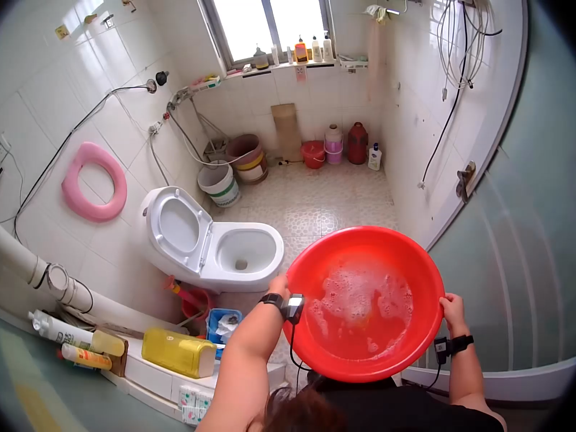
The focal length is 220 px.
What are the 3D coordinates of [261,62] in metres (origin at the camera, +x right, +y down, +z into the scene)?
(-0.191, -1.190, 1.403)

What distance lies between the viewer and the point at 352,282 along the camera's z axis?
2.273 ft

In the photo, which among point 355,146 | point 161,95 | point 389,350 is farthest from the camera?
point 355,146

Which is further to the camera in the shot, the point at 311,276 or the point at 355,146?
the point at 355,146

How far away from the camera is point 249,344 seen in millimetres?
325

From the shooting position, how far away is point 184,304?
1302mm

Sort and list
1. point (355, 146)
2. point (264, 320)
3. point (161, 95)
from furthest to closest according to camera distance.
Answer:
point (355, 146)
point (161, 95)
point (264, 320)

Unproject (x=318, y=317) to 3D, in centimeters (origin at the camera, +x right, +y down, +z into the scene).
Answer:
(9.9, 32.1, 64.4)

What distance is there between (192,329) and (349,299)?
50.73 inches

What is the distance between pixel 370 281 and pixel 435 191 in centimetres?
63.2

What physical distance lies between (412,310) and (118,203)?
137.5 centimetres

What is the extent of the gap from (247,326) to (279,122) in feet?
5.776

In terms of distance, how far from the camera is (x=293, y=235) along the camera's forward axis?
1.647m

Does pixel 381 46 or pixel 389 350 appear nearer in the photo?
pixel 389 350

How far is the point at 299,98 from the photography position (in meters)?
1.626

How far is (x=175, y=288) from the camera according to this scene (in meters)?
1.139

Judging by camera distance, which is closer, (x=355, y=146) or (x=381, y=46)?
(x=381, y=46)

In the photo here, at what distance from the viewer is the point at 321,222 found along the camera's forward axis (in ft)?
5.480

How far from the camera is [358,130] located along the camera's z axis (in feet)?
5.565

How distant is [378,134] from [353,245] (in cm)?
138.0

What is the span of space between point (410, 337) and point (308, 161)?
1.682m

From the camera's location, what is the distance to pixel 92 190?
733mm

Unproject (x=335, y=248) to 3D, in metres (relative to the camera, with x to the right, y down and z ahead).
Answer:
(0.162, 0.108, 0.727)
